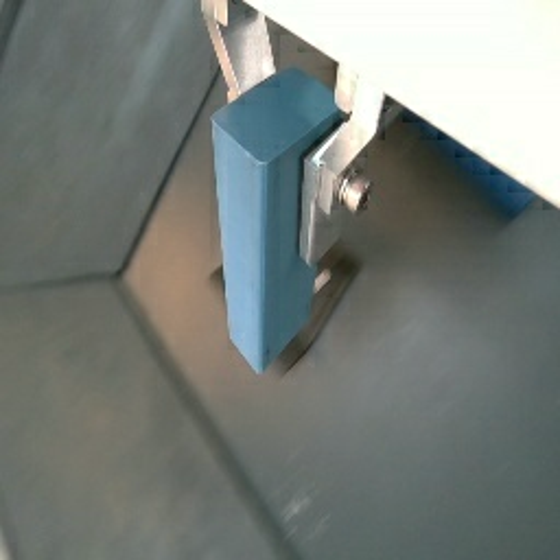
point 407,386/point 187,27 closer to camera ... point 407,386
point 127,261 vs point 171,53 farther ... point 127,261
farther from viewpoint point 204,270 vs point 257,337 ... point 204,270
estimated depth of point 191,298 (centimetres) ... 43.8
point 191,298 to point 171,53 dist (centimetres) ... 22.9
